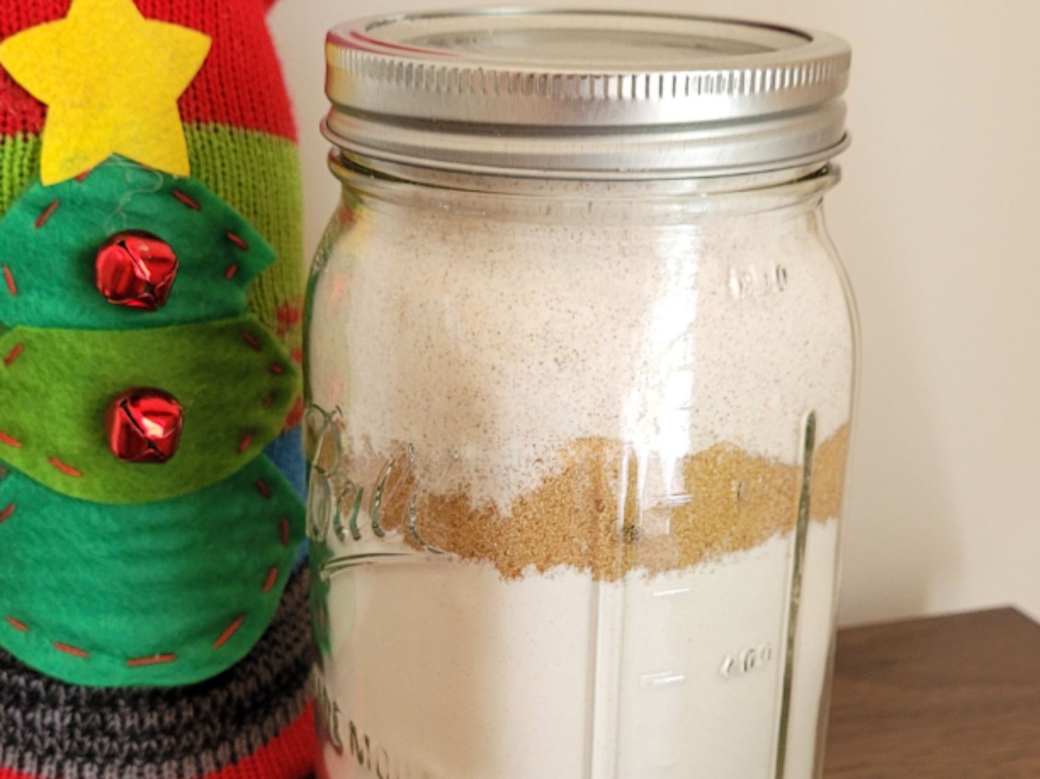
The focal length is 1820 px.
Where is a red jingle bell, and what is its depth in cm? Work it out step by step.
Location: (135, 270)
Edge pixels: (93, 263), (176, 276)
Size in pixels = √((176 - 93)² + (276 - 263)²) = 84 px
Actual size ≈ 1.5 cm
Depth = focal length · actual size / size in pixels = 1820 · 1.5 / 84 = 32.5 cm
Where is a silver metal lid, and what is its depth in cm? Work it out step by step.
Location: (586, 91)
Edge pixels: (328, 87), (844, 104)
Size in pixels = √((844 - 328)² + (104 - 87)²) = 516 px
Actual size ≈ 8.6 cm
Depth = focal length · actual size / size in pixels = 1820 · 8.6 / 516 = 30.3 cm
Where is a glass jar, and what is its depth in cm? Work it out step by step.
Location: (575, 396)
Edge pixels: (565, 776), (591, 16)
Size in pixels = √((591 - 565)² + (776 - 16)²) = 760 px
Actual size ≈ 13.4 cm
Depth = focal length · actual size / size in pixels = 1820 · 13.4 / 760 = 32.1 cm
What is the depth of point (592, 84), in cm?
29.0
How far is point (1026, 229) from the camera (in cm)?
49.0
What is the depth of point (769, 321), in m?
0.318
